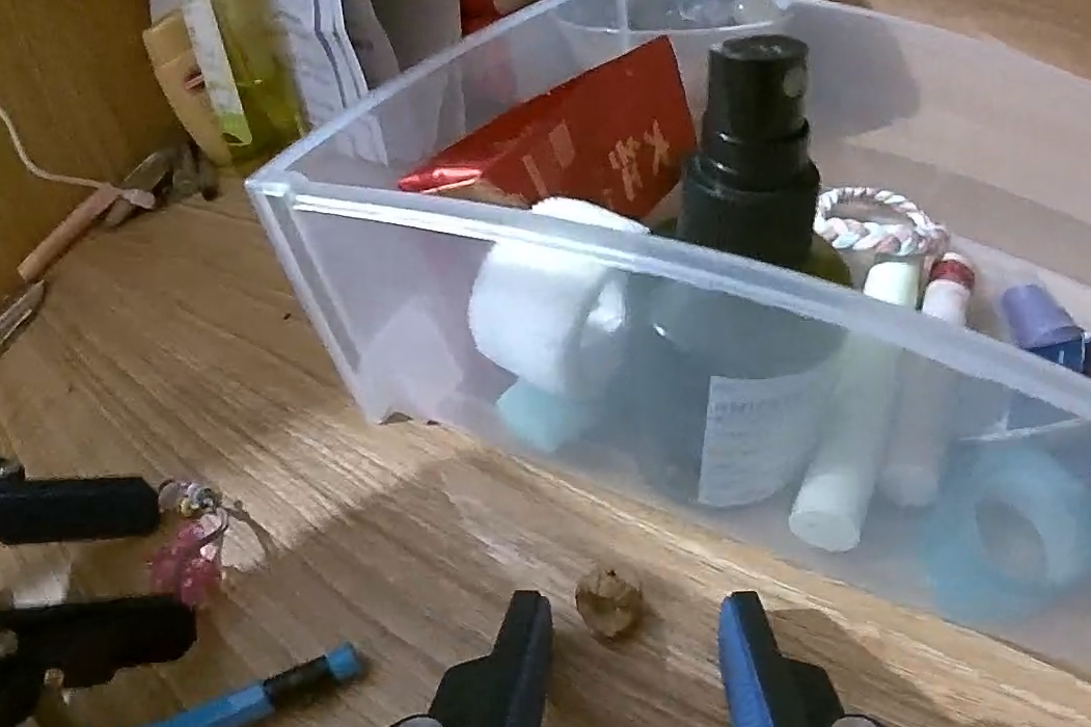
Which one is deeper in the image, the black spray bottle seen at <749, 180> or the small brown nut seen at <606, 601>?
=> The small brown nut is further away.
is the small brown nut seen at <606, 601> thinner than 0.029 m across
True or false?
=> True.
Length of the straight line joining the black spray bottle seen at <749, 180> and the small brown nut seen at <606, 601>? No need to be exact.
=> 9 cm
